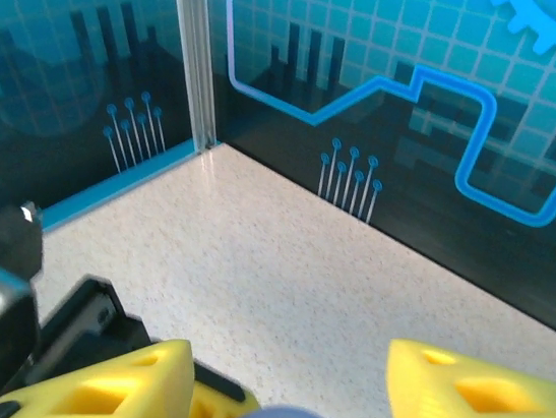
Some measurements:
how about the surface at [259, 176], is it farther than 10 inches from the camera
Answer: yes
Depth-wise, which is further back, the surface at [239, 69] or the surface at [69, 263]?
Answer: the surface at [239, 69]
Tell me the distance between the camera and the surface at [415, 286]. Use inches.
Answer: 24.4 inches
